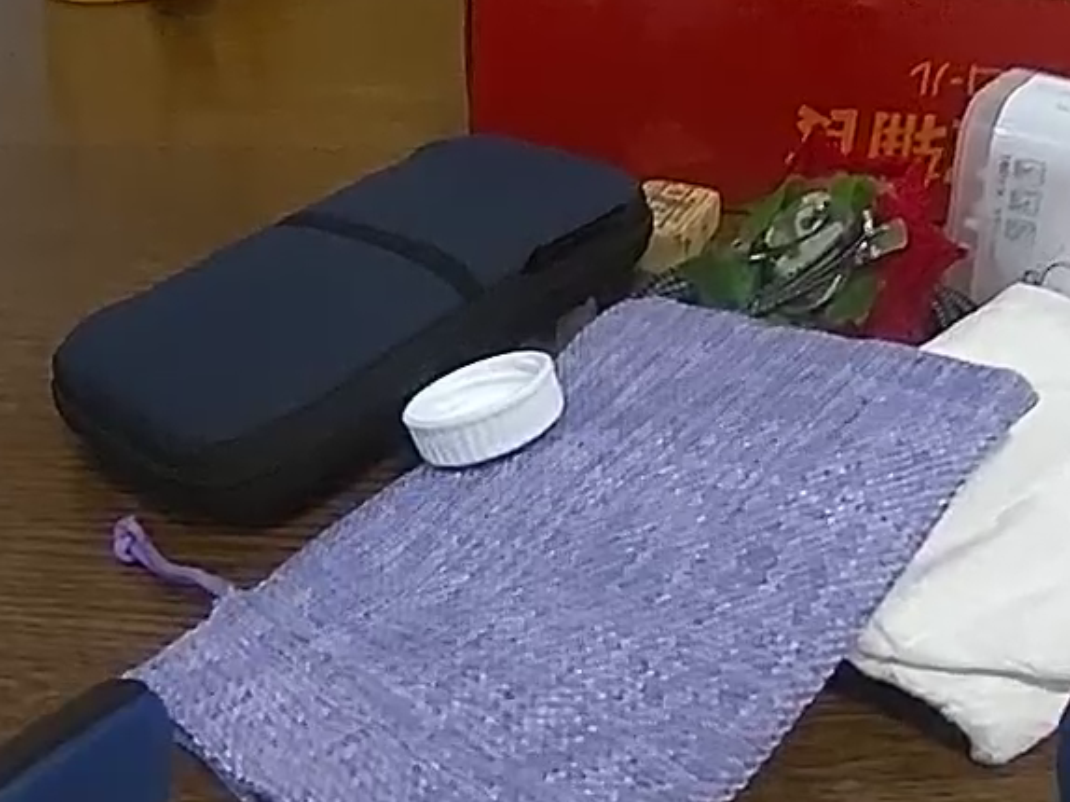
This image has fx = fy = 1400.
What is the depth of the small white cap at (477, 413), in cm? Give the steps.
Physical size ≈ 2.9 cm
Edge pixels: (410, 436), (561, 386)
Size in the image = √((561 - 410)² + (436 - 386)²) = 159 px
Depth = focal length · physical size / size in the image = 1400 · 2.9 / 159 = 25.5 cm
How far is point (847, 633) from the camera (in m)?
0.210
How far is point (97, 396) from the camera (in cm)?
25.6
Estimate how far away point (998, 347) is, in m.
0.269
